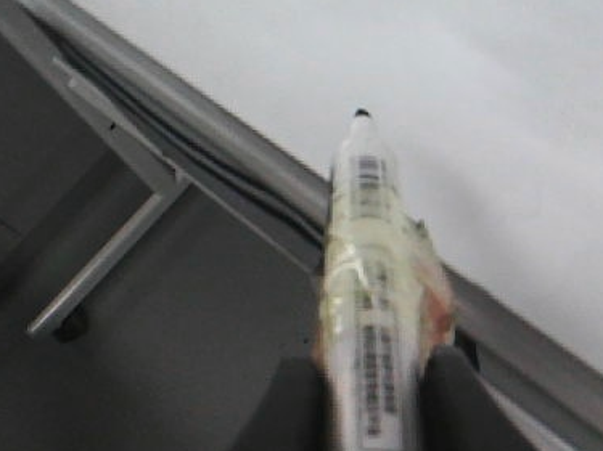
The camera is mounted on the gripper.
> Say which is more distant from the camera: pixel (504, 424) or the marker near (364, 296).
The marker near (364, 296) is further.
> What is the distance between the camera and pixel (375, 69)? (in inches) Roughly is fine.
Maybe 10 inches.
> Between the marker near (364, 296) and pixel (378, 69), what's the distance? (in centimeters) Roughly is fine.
roughly 16 centimeters
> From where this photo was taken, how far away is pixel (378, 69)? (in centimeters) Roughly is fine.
Approximately 26 centimeters.
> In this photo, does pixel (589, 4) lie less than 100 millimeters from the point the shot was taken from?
No
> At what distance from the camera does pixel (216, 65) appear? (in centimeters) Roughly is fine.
Around 32 centimeters.
